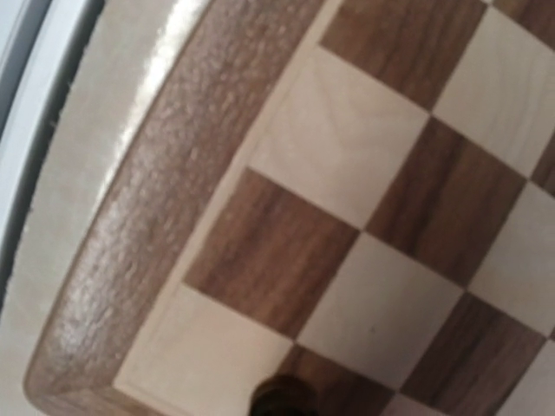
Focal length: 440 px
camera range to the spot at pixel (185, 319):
10 cm
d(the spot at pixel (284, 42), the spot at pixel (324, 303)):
6 cm
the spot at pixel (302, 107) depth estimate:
9 cm
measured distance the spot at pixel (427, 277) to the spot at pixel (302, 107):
5 cm
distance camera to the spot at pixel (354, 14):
9 cm
